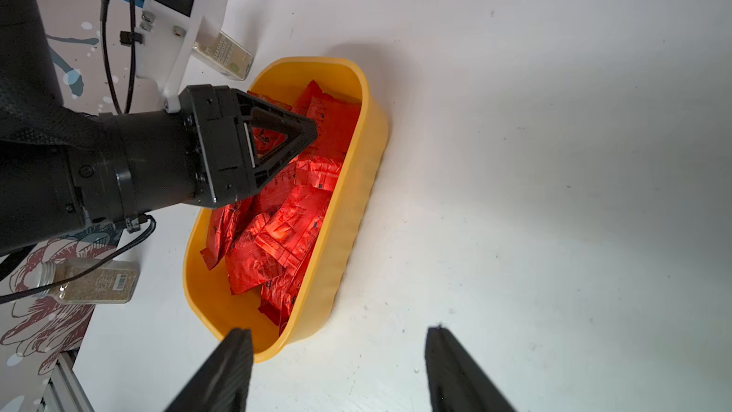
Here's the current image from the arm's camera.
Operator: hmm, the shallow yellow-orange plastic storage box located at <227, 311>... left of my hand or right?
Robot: left
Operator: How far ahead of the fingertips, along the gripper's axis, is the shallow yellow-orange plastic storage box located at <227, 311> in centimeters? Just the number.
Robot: 14.4
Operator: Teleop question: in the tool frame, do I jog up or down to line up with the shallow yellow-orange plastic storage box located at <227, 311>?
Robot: down
